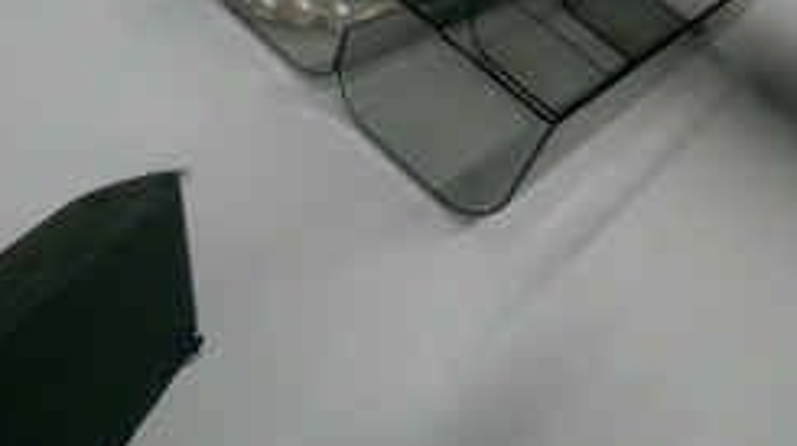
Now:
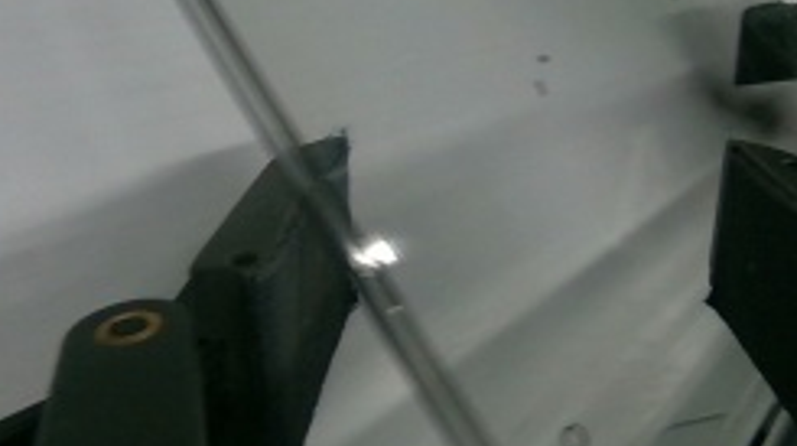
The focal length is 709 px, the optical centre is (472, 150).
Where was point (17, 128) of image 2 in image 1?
out of view
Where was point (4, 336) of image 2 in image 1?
out of view
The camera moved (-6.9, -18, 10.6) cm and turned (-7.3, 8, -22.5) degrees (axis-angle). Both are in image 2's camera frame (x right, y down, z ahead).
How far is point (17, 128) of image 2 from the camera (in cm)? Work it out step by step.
Same point in image 1: out of view, so can't triangulate
Estimated depth: about 8.8 cm
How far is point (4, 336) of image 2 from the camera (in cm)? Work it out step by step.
Same point in image 1: out of view, so can't triangulate
Estimated depth: about 7.9 cm
